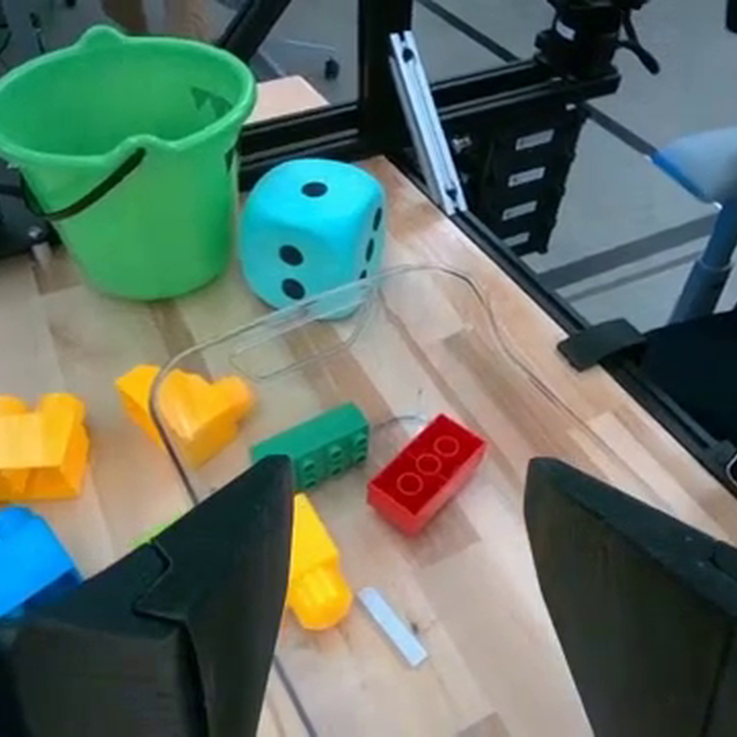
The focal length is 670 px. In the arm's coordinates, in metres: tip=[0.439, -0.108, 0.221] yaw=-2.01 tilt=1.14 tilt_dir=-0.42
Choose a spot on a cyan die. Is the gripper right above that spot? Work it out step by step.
Cyan die: pixel (314, 211)
Spot straight below the gripper: below the image
Error right in the image ~ -0.042 m
Error up in the image ~ 0.304 m
Image right, in the arm's axes = (cos(yaw), sin(yaw)) = (cos(-2.01), sin(-2.01)) = (-0.425, -0.905)
Image up, in the arm's axes = (-sin(yaw), cos(yaw)) = (0.905, -0.425)
Move = error right * image right + error up * image up = -0.042 * (-0.425, -0.905) + 0.304 * (0.905, -0.425) = (0.293, -0.091) m
New position = tip + move = (0.439, -0.108) + (0.293, -0.091) = (0.732, -0.199) m
Distance to move = sqrt(0.293**2 + (-0.091)**2) = 0.307 m
Lined up (within 0.02 m)? 0.307 >= 0.02, so no
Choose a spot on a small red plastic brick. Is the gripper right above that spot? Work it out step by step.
Small red plastic brick: pixel (426, 473)
Spot straight below the gripper: below the image
Error right in the image ~ 0.018 m
Error up in the image ~ 0.150 m
Image right, in the arm's axes = (cos(yaw), sin(yaw)) = (cos(-2.01), sin(-2.01)) = (-0.425, -0.905)
Image up, in the arm's axes = (-sin(yaw), cos(yaw)) = (0.905, -0.425)
Move = error right * image right + error up * image up = 0.018 * (-0.425, -0.905) + 0.150 * (0.905, -0.425) = (0.128, -0.080) m
New position = tip + move = (0.439, -0.108) + (0.128, -0.080) = (0.567, -0.188) m
Distance to move = sqrt(0.128**2 + (-0.080)**2) = 0.151 m
Lined up (within 0.02 m)? 0.151 >= 0.02, so no
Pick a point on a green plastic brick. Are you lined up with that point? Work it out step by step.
Green plastic brick: pixel (326, 443)
Spot straight below the gripper: below the image
Error right in the image ~ -0.035 m
Error up in the image ~ 0.161 m
Image right, in the arm's axes = (cos(yaw), sin(yaw)) = (cos(-2.01), sin(-2.01)) = (-0.425, -0.905)
Image up, in the arm's axes = (-sin(yaw), cos(yaw)) = (0.905, -0.425)
Move = error right * image right + error up * image up = -0.035 * (-0.425, -0.905) + 0.161 * (0.905, -0.425) = (0.161, -0.037) m
New position = tip + move = (0.439, -0.108) + (0.161, -0.037) = (0.600, -0.145) m
Distance to move = sqrt(0.161**2 + (-0.037)**2) = 0.165 m
Lined up (within 0.02 m)? 0.165 >= 0.02, so no
